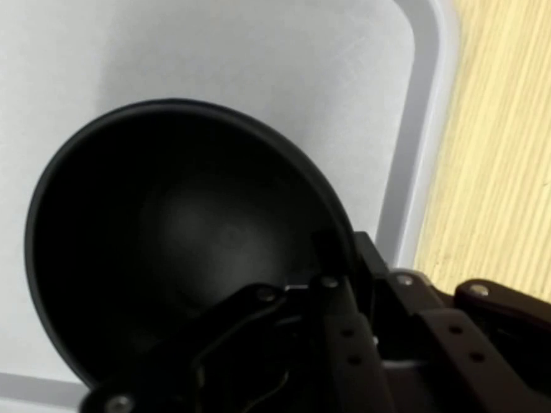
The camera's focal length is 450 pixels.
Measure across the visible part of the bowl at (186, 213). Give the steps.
Physical size ~ 11.4 cm
Opposite edges: (28, 284), (302, 152)
Apparent size = sqrt((302 - 28)**2 + (284 - 152)**2) = 304 px
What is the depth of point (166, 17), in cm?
25.6
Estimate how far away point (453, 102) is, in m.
0.27
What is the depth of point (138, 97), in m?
0.26
